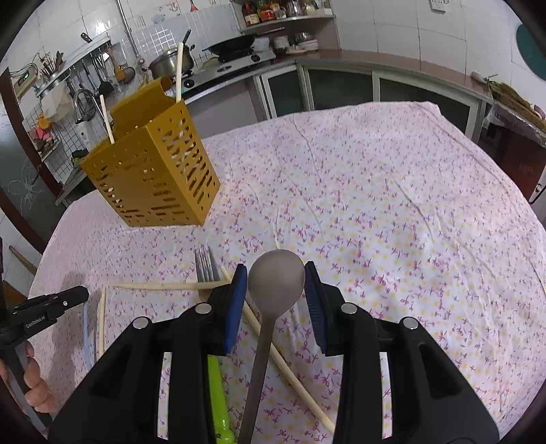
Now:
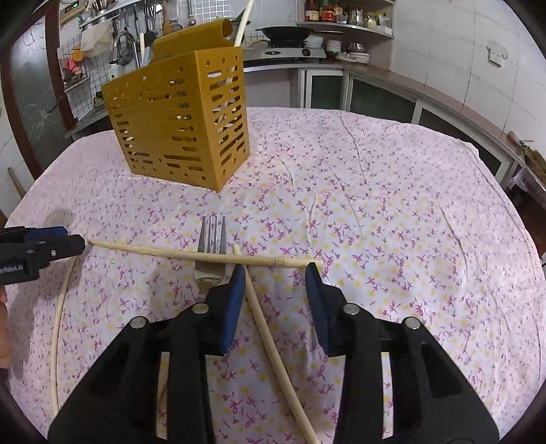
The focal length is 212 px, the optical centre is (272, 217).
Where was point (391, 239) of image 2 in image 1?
[348, 226]
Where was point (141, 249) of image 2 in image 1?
[155, 288]
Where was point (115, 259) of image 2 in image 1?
[138, 300]
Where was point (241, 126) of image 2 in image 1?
[204, 165]
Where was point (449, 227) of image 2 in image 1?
[407, 197]
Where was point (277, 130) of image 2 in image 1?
[239, 154]
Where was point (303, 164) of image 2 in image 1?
[265, 180]
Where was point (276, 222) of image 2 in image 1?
[251, 239]
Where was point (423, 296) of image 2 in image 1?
[385, 268]
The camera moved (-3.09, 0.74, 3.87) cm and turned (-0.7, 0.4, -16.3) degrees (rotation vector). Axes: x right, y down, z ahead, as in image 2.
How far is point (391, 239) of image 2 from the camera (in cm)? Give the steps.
In image 1: (348, 226)
Lens distortion: too large to triangulate
Estimated depth ~ 15.0 cm
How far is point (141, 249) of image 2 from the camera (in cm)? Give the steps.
In image 1: (155, 288)
Lens distortion: too large to triangulate
Estimated depth ~ 15.2 cm
